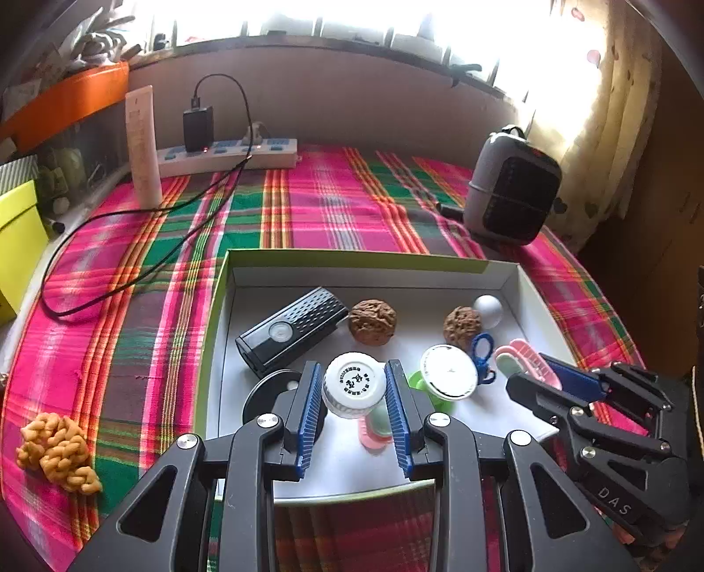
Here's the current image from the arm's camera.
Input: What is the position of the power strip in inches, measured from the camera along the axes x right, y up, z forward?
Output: (-4.1, 7.8, 12.7)
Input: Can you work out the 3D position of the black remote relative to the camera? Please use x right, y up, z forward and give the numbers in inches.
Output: (-1.4, -0.8, 5.6)
